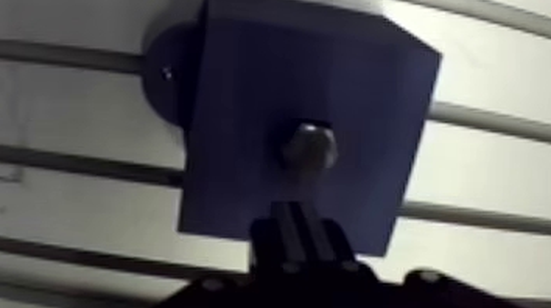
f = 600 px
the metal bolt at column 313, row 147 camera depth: 0.19m
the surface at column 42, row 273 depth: 0.28m
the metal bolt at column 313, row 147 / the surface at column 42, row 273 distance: 0.17m
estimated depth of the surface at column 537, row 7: 0.25m
